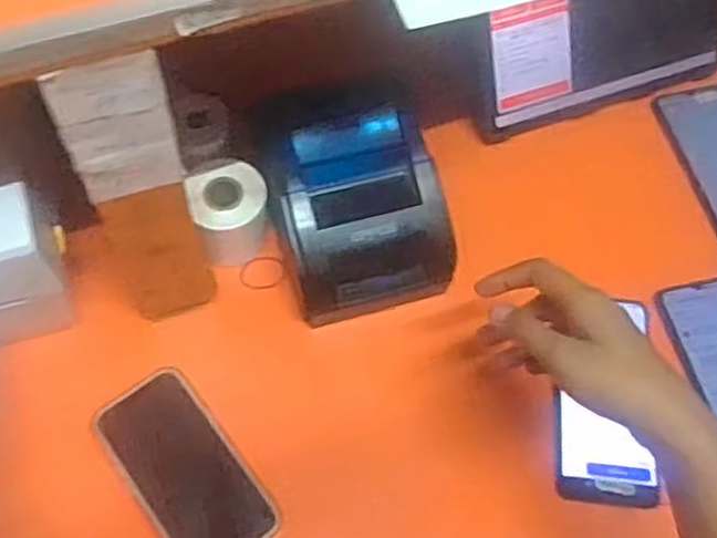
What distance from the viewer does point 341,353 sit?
64.0 cm

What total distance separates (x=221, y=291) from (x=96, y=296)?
0.10 metres

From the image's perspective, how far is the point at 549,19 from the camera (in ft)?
2.28

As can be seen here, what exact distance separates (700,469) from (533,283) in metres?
0.15

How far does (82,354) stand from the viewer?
616 mm

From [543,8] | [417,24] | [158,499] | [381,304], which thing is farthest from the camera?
[543,8]

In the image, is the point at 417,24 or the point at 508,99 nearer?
the point at 417,24

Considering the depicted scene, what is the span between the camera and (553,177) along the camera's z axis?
72.6 centimetres

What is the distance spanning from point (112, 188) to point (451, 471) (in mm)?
323

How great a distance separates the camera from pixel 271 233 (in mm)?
665

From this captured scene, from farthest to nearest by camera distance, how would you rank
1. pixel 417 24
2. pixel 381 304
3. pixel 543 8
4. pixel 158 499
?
pixel 543 8, pixel 381 304, pixel 158 499, pixel 417 24

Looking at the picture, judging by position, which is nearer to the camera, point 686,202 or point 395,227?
point 395,227

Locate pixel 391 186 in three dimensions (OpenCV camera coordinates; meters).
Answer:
(0.025, -0.063, 0.611)

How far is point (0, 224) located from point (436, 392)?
33.5 cm

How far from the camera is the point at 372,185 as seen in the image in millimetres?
607

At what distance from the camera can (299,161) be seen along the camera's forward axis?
594 millimetres

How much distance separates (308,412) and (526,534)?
0.616 ft

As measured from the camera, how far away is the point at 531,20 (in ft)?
2.29

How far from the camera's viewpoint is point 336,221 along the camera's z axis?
0.60m

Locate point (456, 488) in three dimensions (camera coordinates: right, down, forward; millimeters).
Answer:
(73, 164, 596)

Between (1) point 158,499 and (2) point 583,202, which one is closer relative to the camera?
(1) point 158,499

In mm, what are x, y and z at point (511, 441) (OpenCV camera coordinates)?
(115, 129, 600)

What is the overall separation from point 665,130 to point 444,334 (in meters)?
0.32
